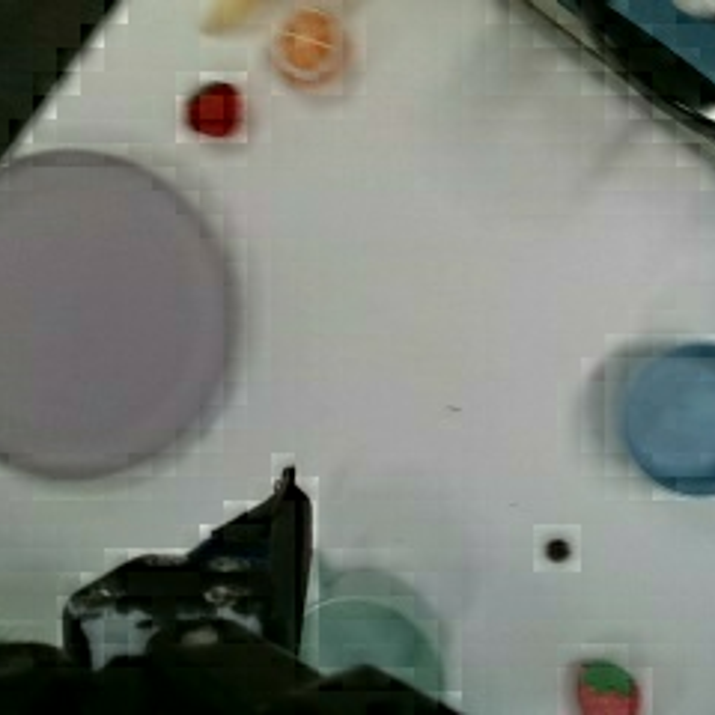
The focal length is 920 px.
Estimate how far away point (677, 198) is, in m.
0.627
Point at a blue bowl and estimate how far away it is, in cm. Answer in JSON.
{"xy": [698, 415], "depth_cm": 59.9}
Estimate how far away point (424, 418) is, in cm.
60.1
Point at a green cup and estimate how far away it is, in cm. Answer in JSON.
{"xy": [370, 627], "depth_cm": 59.1}
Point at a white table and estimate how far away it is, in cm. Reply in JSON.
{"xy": [445, 269], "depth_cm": 60.6}
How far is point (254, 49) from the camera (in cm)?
59.7
